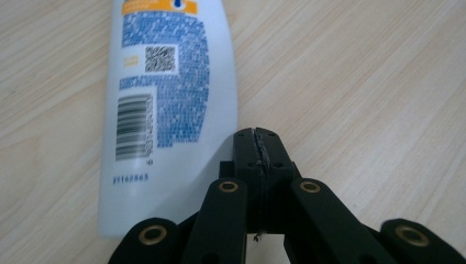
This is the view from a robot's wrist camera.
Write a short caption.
A black gripper beside a white bottle on a pale wooden surface.
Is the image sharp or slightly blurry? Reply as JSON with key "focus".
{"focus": "slightly blurry"}
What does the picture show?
A black robot gripper is over a light wood-grain surface, next to a white plastic bottle with blue printed text on it.
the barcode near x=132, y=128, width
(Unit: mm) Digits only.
15
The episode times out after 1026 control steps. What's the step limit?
1026 control steps
